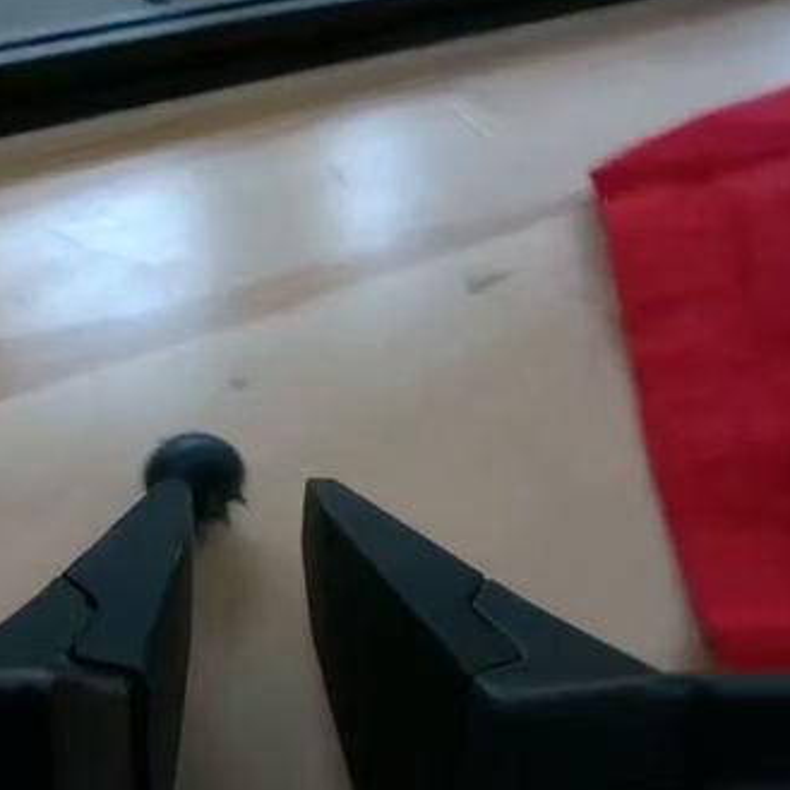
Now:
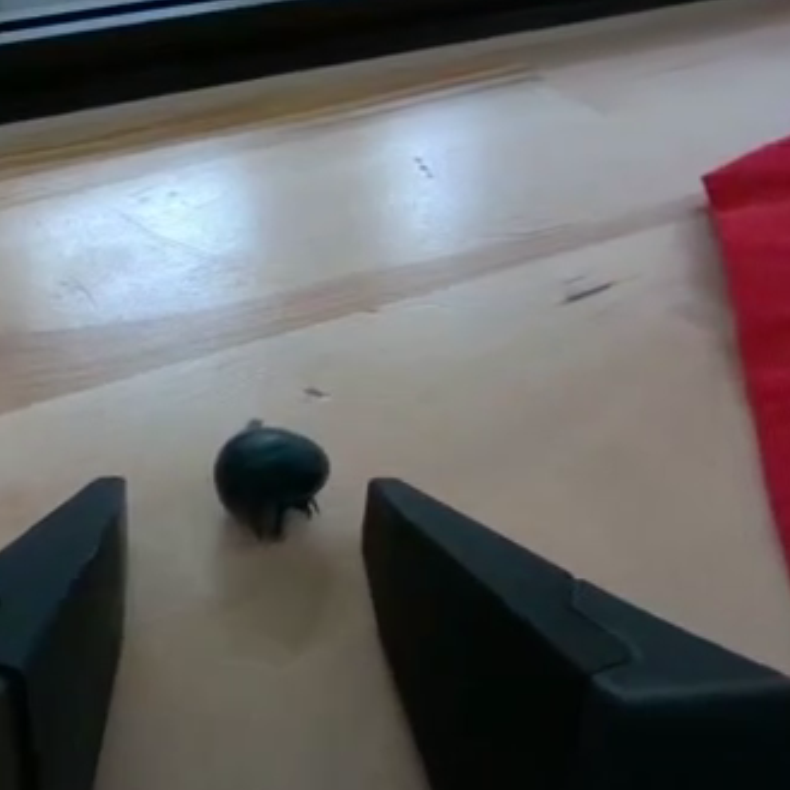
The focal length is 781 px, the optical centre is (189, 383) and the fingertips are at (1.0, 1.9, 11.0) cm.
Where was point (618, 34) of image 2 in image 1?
[521, 44]
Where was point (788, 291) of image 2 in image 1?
[664, 270]
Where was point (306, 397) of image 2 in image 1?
[235, 389]
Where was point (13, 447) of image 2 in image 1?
out of view
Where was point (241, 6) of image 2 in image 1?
[171, 30]
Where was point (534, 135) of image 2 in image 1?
[445, 141]
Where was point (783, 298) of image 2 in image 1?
[660, 277]
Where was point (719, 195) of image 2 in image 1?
[604, 187]
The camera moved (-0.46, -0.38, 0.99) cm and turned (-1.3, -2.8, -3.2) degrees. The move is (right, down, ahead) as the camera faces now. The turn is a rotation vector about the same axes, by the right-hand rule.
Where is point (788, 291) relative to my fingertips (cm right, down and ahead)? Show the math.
Same point in image 1: (664, 270)
Lens distortion: small
Corrected for the turn = (664, 270) rotated by (1.3, 2.8, 3.2) degrees = (726, 277)
Shift in x = 726 − 788 = -62 px
Pixels from centre = 726 − 189 = 537 px
Depth = (focal length × move right − pixels from centre × move ahead) ÷ shift = (781 × (-0.46) − 537 × 0.99) ÷ (-62) = (-359.26 − 531.63) ÷ (-62) = -890.89 ÷ (-62) = 14.4 cm
Right of the camera ≈ 11.2 cm
Down from the camera ≈ -1.7 cm
Offset = (right, down, depth) − fingertips = (11.2, -1.7, 14.4) − (1.0, 1.9, 11.0) = (10.2, -3.6, 3.4) cm
Between the fingers? no
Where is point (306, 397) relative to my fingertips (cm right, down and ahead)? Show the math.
Same point in image 1: (235, 389)
Lens distortion: small
Corrected for the turn = (235, 389) rotated by (1.3, 2.8, 3.2) degrees = (274, 375)
Shift in x = 274 − 306 = -32 px
Pixels from centre = 274 − 189 = 85 px
Depth = (focal length × move right − pixels from centre × move ahead) ÷ shift = (781 × (-0.46) − 85 × 0.99) ÷ (-32) = (-359.26 − 84.15) ÷ (-32) = -443.41 ÷ (-32) = 13.9 cm
Right of the camera = (x − centre x) × depth ÷ focal length = (306 − 189) × 13.9 ÷ 781 = 2.1 cm
Down from the camera = (y − centre y) × depth ÷ focal length = (397 − 383) × 13.9 ÷ 781 = 0.2 cm
Offset = (right, down, depth) − fingertips = (2.1, 0.2, 13.9) − (1.0, 1.9, 11.0) = (1.1, -1.7, 2.9) cm
Between the fingers? no
